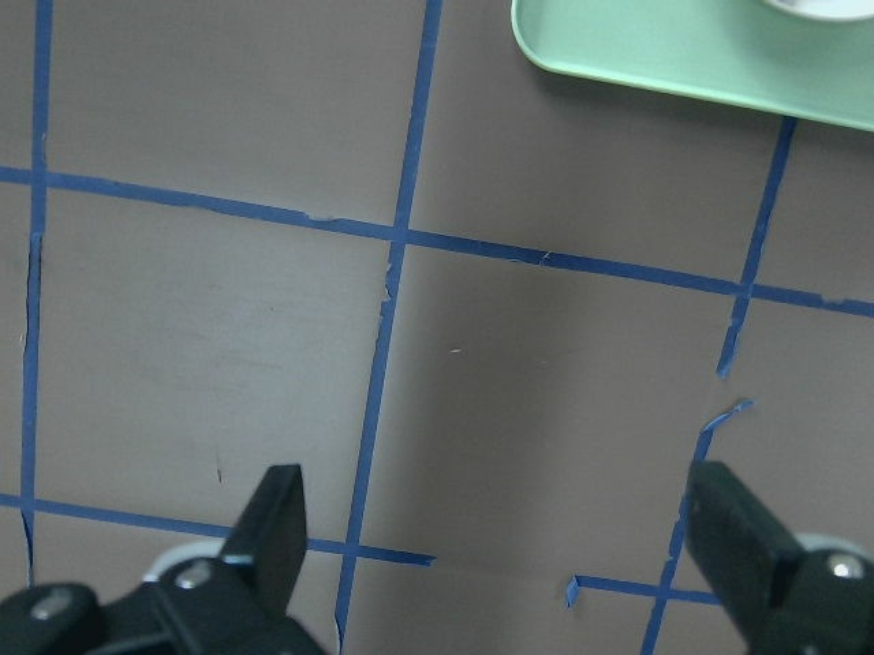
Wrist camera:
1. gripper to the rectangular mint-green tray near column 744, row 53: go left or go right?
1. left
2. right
2. right
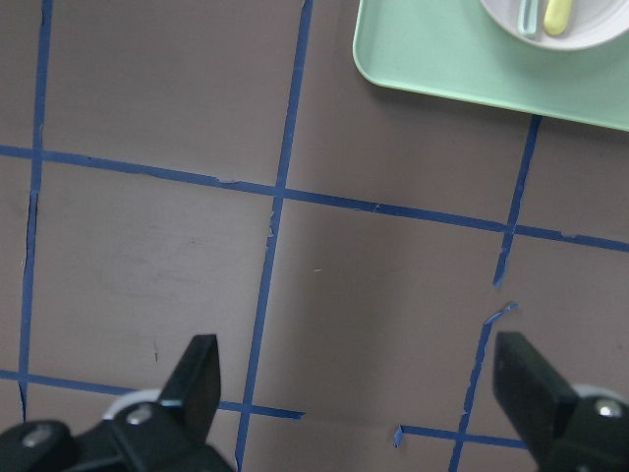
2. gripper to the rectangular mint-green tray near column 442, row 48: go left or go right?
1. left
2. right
2. right
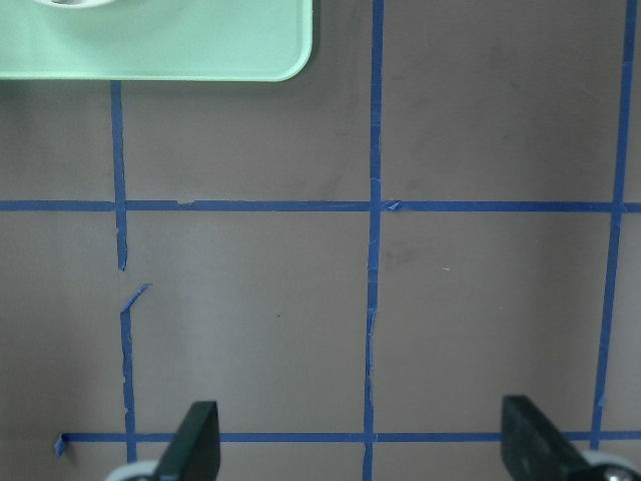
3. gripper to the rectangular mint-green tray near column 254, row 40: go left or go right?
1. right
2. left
2. left
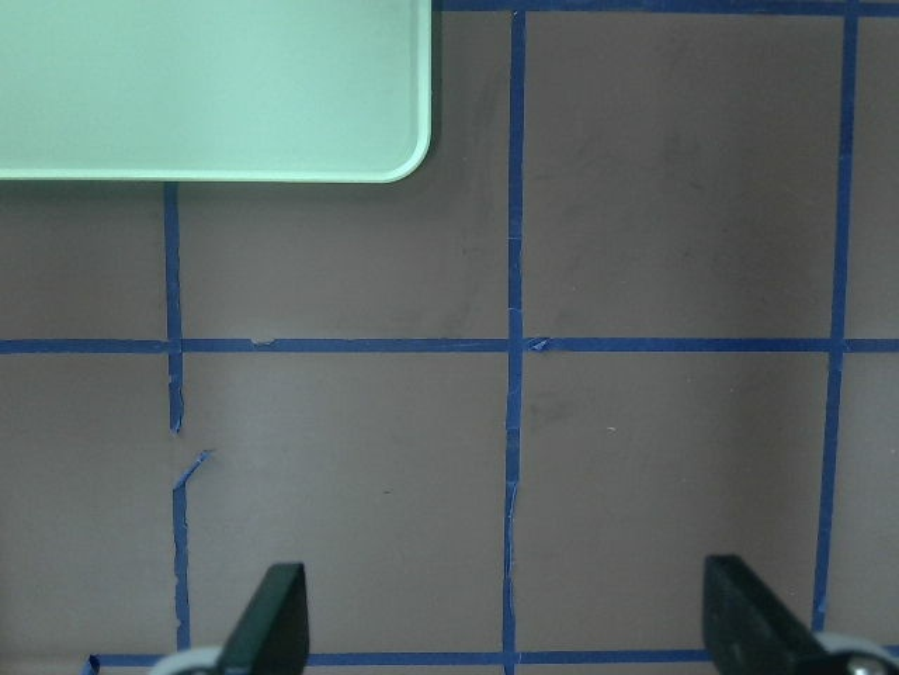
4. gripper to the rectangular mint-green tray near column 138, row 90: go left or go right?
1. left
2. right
1. left
